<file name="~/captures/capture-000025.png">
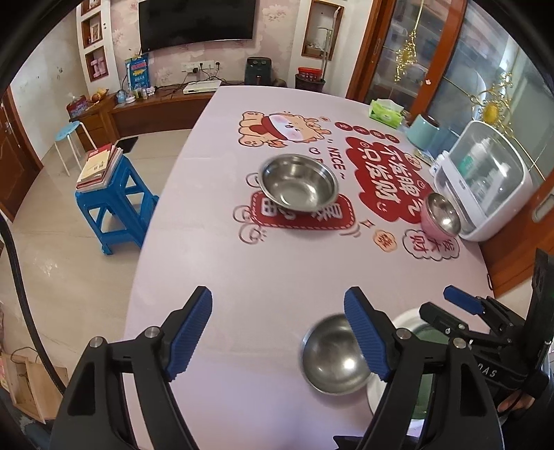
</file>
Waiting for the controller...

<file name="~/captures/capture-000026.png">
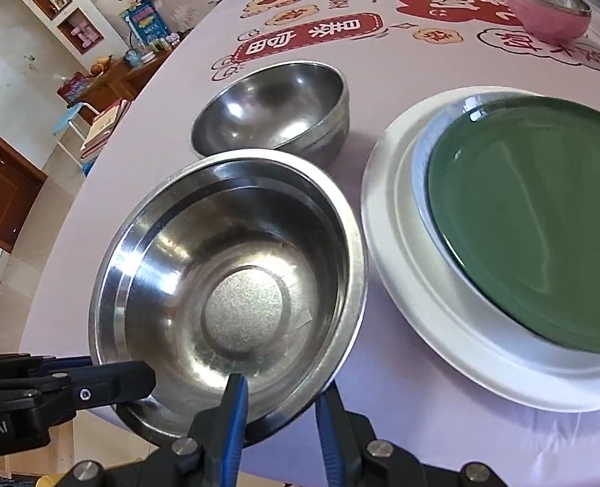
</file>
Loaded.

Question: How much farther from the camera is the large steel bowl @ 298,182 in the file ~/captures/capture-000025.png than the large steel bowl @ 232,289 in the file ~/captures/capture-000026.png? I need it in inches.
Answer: 9.9

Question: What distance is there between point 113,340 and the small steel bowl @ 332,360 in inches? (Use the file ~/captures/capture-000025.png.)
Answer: 46.7

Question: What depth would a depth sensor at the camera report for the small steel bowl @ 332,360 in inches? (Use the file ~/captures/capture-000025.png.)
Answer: 9.6

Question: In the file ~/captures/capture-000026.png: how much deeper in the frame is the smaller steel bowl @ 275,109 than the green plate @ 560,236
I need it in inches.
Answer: 4.5

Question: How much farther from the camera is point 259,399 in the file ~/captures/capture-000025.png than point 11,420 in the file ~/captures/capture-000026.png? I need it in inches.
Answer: 6.9

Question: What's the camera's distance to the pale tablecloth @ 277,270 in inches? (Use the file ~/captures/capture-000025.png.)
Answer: 13.5

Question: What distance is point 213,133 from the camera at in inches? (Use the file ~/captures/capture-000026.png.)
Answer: 8.9

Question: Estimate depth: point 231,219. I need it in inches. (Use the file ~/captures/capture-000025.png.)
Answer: 15.2

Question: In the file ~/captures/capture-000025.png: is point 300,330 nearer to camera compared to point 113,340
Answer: Yep

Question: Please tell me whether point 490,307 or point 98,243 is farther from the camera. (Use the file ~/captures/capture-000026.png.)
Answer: point 98,243

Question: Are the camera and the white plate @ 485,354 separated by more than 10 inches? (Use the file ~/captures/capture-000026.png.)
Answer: Nope

